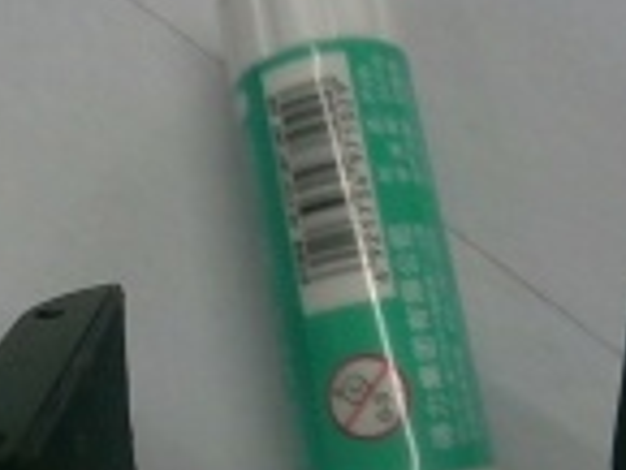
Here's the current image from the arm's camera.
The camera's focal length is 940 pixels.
The scene depth at the surface at <524, 295> is 14.4 cm.
The 3D distance between the surface at <282, 23> and the surface at <524, 295> comes to 5.5 cm.
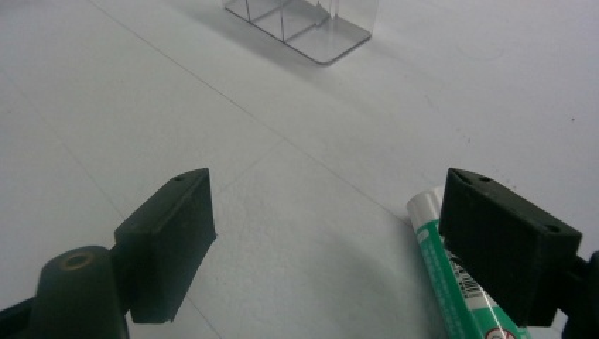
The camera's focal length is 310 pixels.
The scene depth at the surface at <523, 273> is 6.7 cm.
The 3D distance between the surface at <190, 325> and the surface at <273, 102> comes to 13.6 cm.
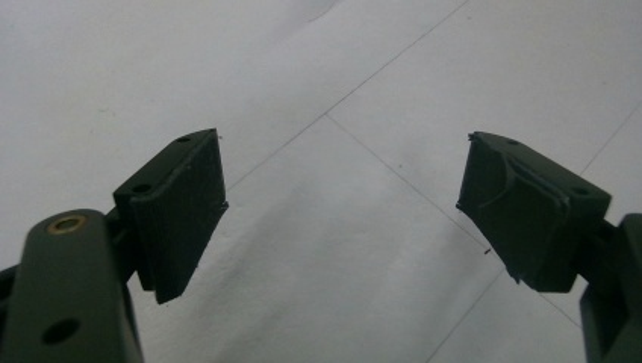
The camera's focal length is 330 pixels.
The scene depth at the surface at <276, 227> is 12.5 cm.
The 3D distance between the surface at <447, 93> and the surface at <276, 227> comes to 9.6 cm.
